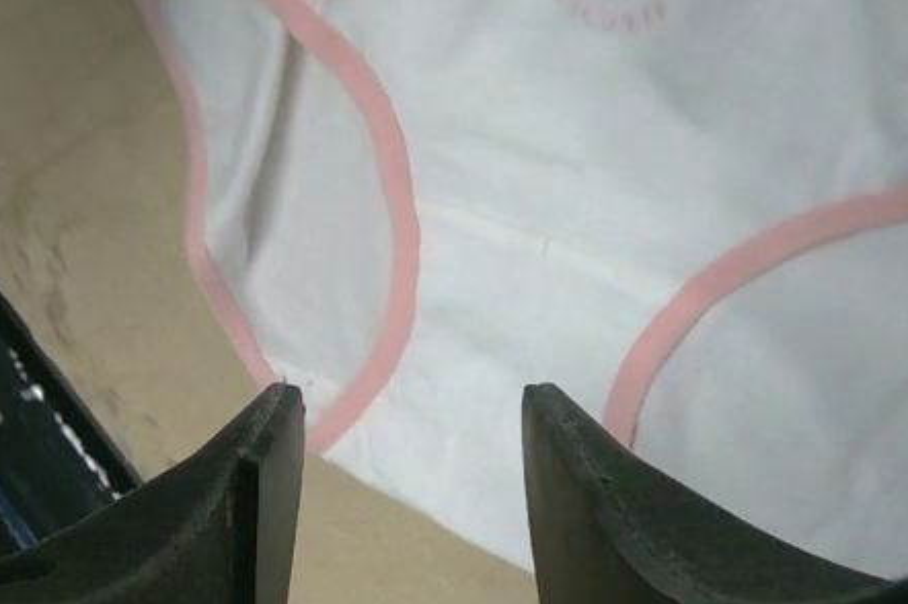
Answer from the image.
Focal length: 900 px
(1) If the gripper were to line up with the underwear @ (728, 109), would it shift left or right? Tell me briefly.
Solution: To bring the tool in line with the underwear @ (728, 109), nudge it right.
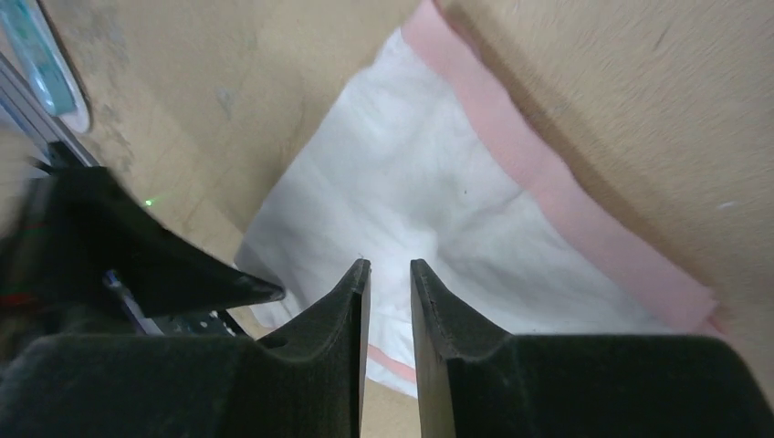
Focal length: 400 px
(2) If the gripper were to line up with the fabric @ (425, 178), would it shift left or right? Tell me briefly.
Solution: To bring the tool in line with the fabric @ (425, 178), nudge it right.
